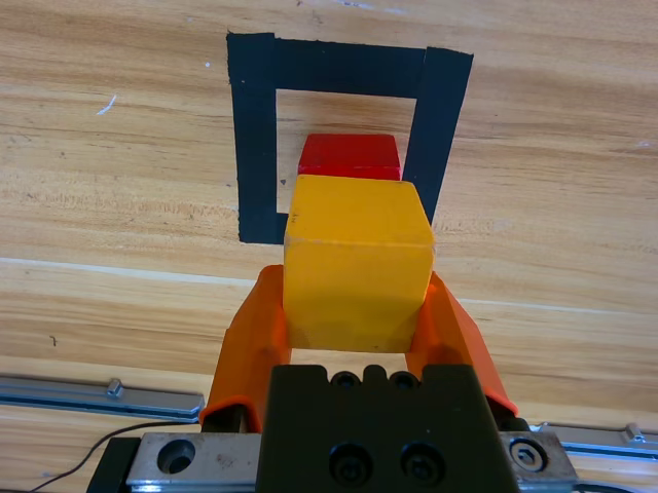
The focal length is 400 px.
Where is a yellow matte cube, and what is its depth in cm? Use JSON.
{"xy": [360, 240], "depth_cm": 11.0}
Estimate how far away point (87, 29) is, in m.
0.167
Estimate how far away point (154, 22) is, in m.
0.165
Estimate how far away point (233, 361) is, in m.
0.100
